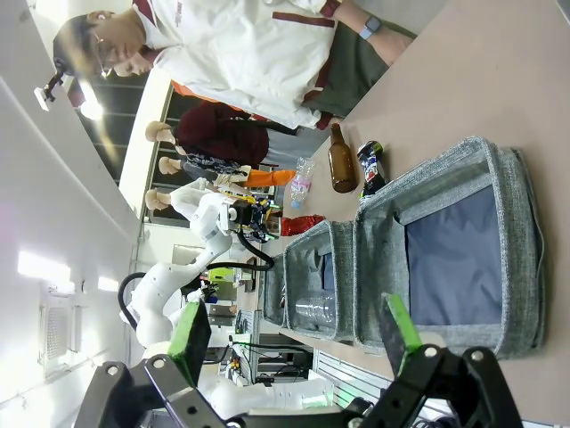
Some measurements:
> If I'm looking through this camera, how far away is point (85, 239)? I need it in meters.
Depth: 3.16 m.
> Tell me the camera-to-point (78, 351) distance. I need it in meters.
About 2.77 m.
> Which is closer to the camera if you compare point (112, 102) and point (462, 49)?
Point (462, 49).
